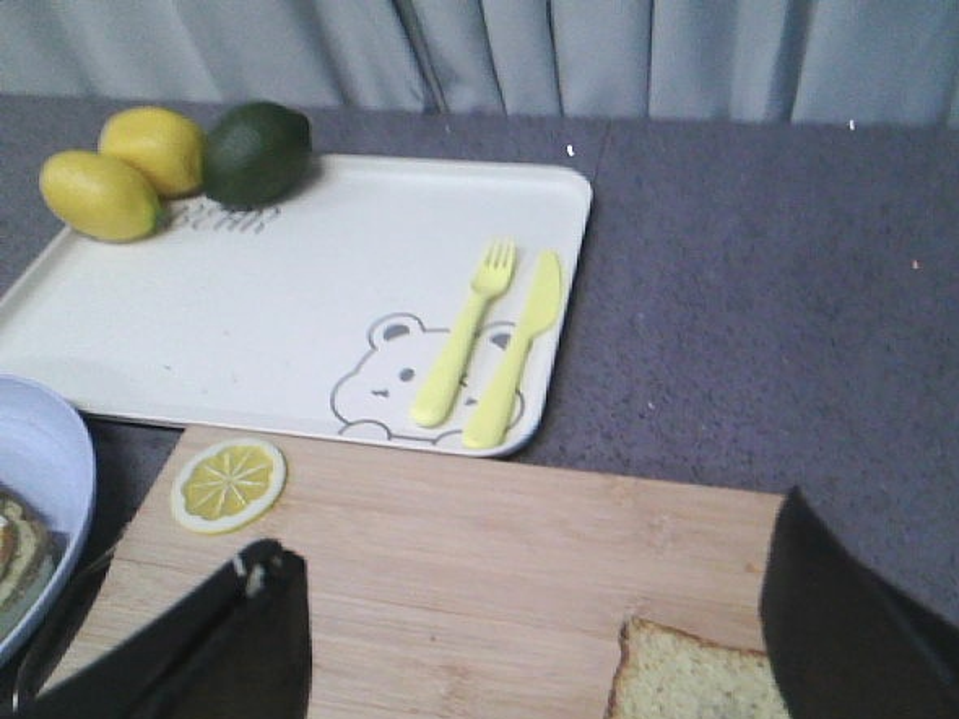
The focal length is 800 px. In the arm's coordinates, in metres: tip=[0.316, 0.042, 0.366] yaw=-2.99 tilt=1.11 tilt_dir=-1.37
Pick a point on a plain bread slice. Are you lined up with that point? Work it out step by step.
Plain bread slice: pixel (699, 716)
Spot straight below the gripper: below the image
Gap right in the image ≈ 0.045 m
Gap up in the image ≈ 0.060 m
Image right, in the arm's axes = (cos(yaw), sin(yaw)) = (cos(-2.99), sin(-2.99)) = (-0.989, -0.151)
Image up, in the arm's axes = (-sin(yaw), cos(yaw)) = (0.151, -0.989)
Move = gap right · image right + gap up · image up = 0.045 · (-0.989, -0.151) + 0.060 · (0.151, -0.989) = (-0.035, -0.066) m
Target = tip + move = (0.316, 0.042) + (-0.035, -0.066) = (0.281, -0.024) m
Distance to move = √((-0.035)² + (-0.066)²) = 0.075 m
Lined up (within 0.02 m)? 0.075 ≥ 0.02, so no
